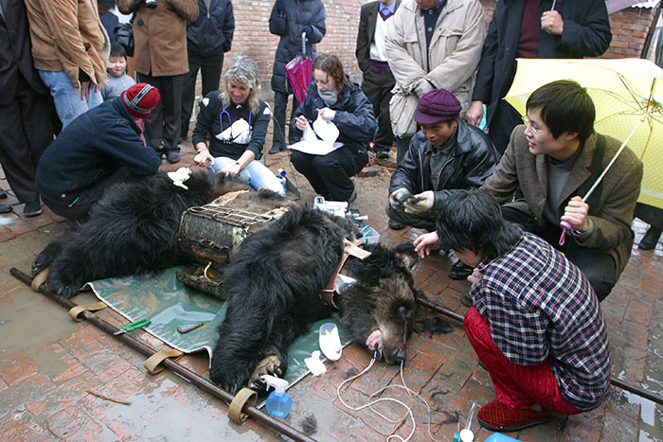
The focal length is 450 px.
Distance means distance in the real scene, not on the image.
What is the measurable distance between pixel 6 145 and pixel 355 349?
389cm

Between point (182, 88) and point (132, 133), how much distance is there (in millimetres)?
2792

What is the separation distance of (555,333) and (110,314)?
293 centimetres

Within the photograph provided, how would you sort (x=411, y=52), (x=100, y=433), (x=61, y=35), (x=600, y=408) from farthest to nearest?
(x=411, y=52) → (x=61, y=35) → (x=600, y=408) → (x=100, y=433)

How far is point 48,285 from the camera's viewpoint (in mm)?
3404

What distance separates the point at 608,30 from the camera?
4.26 meters

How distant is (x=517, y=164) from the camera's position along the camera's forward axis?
3432 millimetres

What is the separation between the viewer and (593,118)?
2.86 m

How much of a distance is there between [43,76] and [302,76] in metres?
3.40

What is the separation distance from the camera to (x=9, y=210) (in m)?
4.66

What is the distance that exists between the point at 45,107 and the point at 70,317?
2555 millimetres

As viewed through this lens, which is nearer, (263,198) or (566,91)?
(566,91)

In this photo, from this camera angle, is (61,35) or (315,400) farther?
(61,35)

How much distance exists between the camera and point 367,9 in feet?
23.5

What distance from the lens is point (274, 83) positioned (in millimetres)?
7055

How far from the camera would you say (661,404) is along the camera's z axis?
2.75 meters

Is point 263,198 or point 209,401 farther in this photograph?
point 263,198

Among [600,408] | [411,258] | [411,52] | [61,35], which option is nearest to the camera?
[600,408]

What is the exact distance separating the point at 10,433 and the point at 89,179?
239 cm

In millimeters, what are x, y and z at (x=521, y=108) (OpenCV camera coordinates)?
(1424, -845, 3393)

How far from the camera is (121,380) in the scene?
2.71 m

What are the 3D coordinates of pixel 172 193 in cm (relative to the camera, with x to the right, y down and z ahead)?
(-130, -23, 371)

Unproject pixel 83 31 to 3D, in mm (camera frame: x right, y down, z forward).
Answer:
(-2525, -1931, 4613)
